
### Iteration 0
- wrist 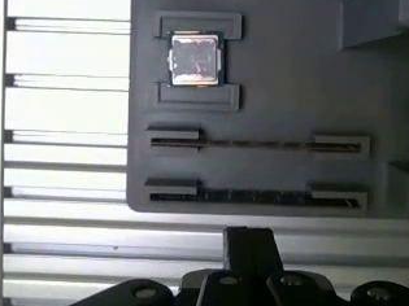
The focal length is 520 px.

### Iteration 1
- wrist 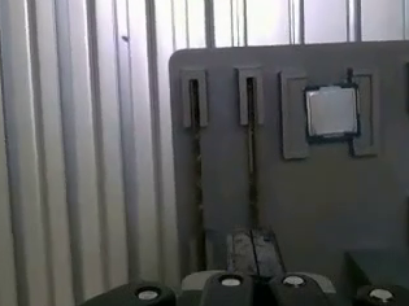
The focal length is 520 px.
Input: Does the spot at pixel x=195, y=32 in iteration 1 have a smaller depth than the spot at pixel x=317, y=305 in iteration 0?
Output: No

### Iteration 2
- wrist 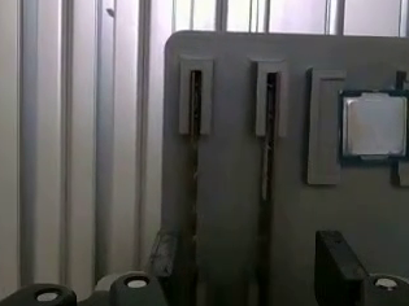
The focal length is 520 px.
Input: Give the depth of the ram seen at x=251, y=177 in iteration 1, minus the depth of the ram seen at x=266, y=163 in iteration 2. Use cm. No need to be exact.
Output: 9 centimetres
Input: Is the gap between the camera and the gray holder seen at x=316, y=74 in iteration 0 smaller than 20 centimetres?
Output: No

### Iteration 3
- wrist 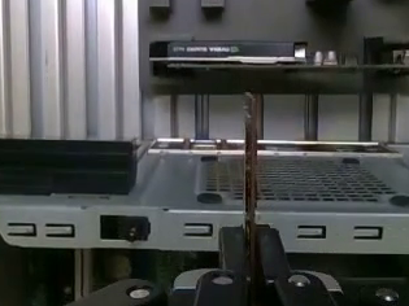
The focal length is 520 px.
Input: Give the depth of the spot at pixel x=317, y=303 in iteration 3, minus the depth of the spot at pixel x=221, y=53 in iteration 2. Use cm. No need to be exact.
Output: -14 centimetres
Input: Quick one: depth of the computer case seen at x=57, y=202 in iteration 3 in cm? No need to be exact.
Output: 21 centimetres
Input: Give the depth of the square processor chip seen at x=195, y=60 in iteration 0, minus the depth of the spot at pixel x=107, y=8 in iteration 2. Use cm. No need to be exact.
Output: 7 centimetres
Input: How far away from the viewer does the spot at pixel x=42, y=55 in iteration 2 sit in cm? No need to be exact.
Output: 26 centimetres
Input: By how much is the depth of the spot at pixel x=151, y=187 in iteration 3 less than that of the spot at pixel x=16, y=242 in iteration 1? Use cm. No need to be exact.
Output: 13 centimetres
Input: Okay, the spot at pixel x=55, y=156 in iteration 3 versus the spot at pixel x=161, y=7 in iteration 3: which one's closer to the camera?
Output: The spot at pixel x=55, y=156 in iteration 3
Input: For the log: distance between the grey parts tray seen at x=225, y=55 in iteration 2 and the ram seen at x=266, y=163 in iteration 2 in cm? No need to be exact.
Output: 6 centimetres
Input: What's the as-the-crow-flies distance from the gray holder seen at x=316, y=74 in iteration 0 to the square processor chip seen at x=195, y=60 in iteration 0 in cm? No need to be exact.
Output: 8 centimetres
